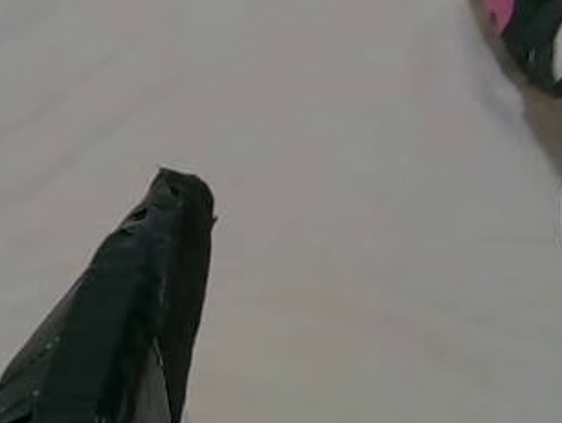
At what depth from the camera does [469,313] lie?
0.284 meters

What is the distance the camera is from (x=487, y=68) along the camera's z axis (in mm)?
384

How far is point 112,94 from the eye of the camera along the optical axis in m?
0.438

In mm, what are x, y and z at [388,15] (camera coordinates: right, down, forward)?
(64, -117, 440)

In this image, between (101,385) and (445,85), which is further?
(445,85)

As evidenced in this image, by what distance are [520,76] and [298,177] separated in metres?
0.127

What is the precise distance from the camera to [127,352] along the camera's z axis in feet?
0.238

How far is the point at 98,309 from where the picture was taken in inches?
3.00

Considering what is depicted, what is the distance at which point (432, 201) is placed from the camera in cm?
32.7

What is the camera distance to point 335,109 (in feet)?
1.267

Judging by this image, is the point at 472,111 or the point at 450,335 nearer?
the point at 450,335

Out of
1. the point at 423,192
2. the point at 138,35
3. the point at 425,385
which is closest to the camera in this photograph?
the point at 425,385

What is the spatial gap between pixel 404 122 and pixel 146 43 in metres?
0.190

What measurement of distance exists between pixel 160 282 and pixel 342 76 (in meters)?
0.338

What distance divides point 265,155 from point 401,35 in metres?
0.116

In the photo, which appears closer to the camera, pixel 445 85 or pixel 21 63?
pixel 445 85

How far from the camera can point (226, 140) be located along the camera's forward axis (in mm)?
387

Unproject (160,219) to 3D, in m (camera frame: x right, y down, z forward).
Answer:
(-0.014, 0.001, 0.092)

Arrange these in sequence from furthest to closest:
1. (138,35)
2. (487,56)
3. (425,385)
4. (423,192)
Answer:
(138,35) > (487,56) > (423,192) > (425,385)

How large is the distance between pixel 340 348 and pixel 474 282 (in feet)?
0.191

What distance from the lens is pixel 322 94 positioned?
0.398 metres

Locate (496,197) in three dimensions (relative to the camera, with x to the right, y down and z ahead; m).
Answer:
(0.093, -0.006, 0.321)

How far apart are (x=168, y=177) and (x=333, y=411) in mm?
183
